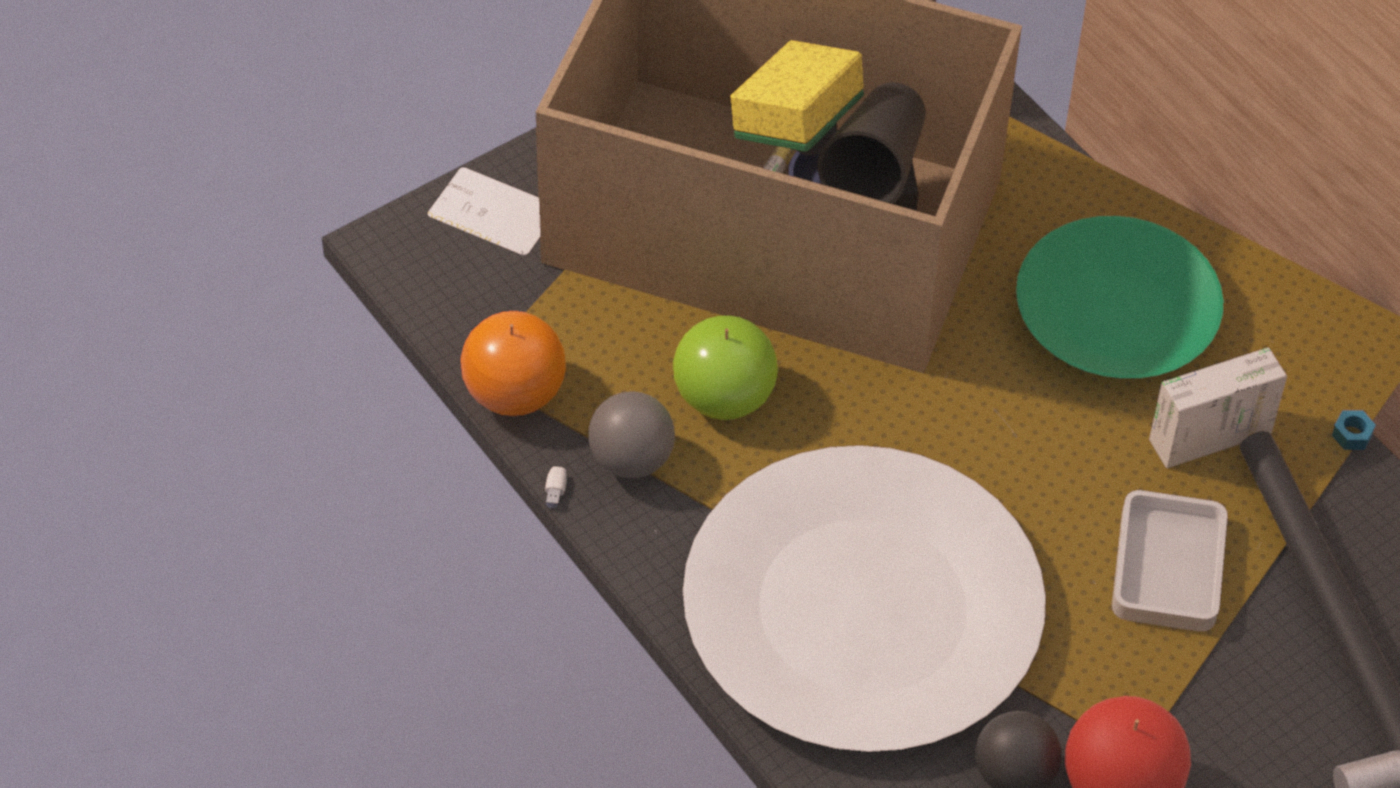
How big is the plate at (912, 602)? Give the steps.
Physical size ≈ 24.8 cm
Edges: (684, 582), (1043, 614)
Size in the image = √((1043 - 684)² + (614 - 582)²) = 360 px
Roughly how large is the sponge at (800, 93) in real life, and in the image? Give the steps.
Physical size ≈ 10.2 cm
Edges: (750, 140), (848, 50)
Size in the image = √((848 - 750)² + (140 - 50)²) = 133 px
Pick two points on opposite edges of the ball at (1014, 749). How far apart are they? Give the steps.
Physical size ≈ 5.5 cm
Edges: (976, 749), (1060, 749)
Size in the image = 1060 - 976 = 84 px
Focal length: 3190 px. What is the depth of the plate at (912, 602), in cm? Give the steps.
Distance = focal length · physical size / size in the image = 3190 · 24.8 / 360 = 219.8 cm
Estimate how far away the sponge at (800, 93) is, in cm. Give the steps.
Distance = focal length · physical size / size in the image = 3190 · 10.2 / 133 = 244.6 cm
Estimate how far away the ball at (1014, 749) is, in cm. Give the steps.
Distance = focal length · physical size / size in the image = 3190 · 5.5 / 84 = 208.9 cm
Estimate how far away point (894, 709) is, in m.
2.153
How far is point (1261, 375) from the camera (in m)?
2.250
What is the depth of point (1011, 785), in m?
2.095
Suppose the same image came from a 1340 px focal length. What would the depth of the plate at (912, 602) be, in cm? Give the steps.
Distance = focal length · physical size / size in the image = 1340 · 24.8 / 360 = 92.3 cm
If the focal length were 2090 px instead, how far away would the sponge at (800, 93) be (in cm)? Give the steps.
Distance = focal length · physical size / size in the image = 2090 · 10.2 / 133 = 160.3 cm
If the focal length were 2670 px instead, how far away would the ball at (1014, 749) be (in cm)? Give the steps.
Distance = focal length · physical size / size in the image = 2670 · 5.5 / 84 = 174.8 cm
